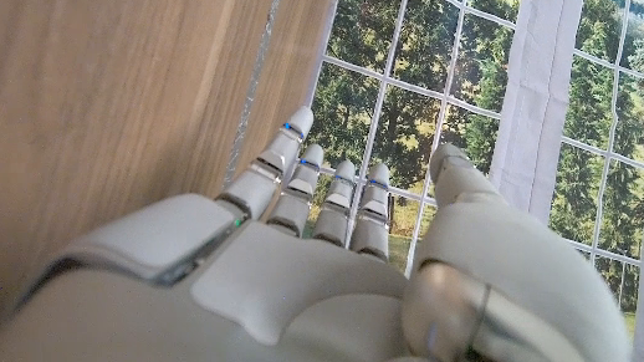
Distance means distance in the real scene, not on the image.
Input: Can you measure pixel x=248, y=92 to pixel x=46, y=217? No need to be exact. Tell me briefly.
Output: Pixel x=248, y=92 and pixel x=46, y=217 sit about 7 inches from each other.
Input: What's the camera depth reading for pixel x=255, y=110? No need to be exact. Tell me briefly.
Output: Pixel x=255, y=110 lies at roughly 12 inches from the camera.
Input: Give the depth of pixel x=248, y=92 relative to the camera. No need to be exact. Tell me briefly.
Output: The range from the camera to pixel x=248, y=92 is 11 inches.
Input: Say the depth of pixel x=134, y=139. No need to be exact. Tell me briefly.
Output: Pixel x=134, y=139 sits 6 inches from the camera.
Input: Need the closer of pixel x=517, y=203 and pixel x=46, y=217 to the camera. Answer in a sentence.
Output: In the comparison between pixel x=517, y=203 and pixel x=46, y=217, the closer to the camera is pixel x=46, y=217.
